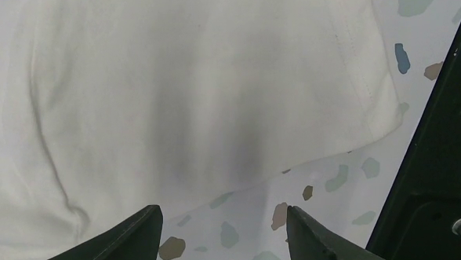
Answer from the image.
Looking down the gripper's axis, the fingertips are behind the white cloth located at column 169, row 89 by 4.8 centimetres.
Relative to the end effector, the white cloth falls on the left.
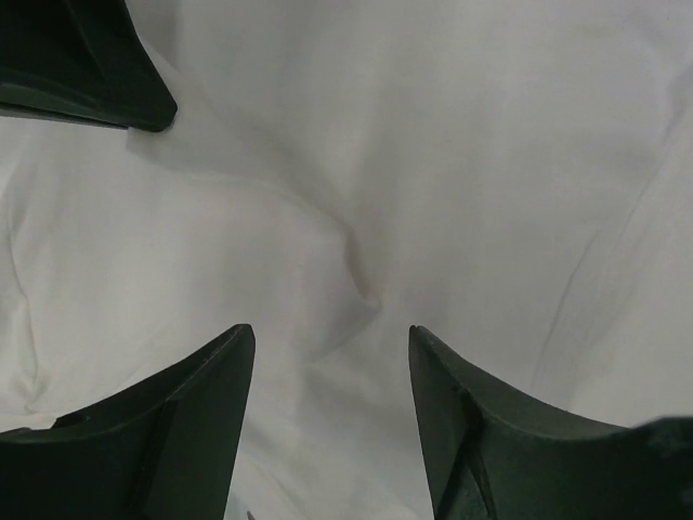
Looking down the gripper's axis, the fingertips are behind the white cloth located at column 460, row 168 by 6.1 centimetres.
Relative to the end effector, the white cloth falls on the right.
